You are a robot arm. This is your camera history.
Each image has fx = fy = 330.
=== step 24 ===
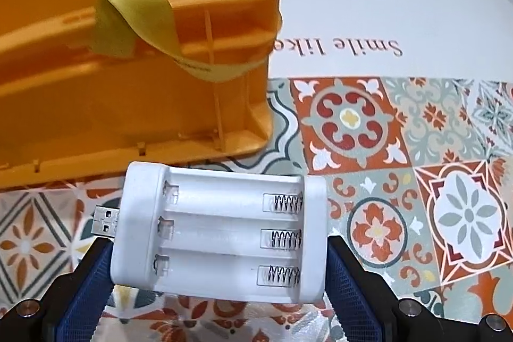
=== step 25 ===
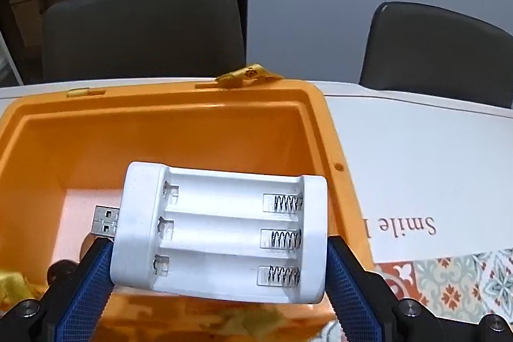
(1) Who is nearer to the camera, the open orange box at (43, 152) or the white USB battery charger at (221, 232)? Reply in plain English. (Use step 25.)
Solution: The nearer one is the white USB battery charger.
